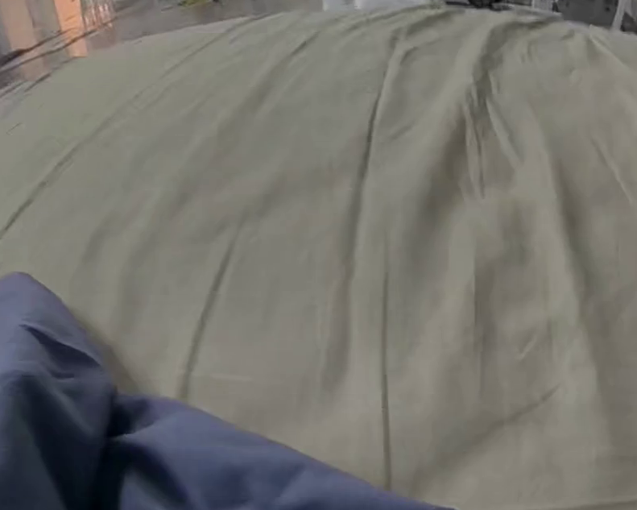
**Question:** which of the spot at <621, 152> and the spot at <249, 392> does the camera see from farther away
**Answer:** spot at <621, 152>

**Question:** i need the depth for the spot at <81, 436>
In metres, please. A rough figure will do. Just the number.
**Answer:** 0.13

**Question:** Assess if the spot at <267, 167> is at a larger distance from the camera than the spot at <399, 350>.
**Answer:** Yes.

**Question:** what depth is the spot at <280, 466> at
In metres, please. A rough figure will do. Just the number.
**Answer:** 0.12

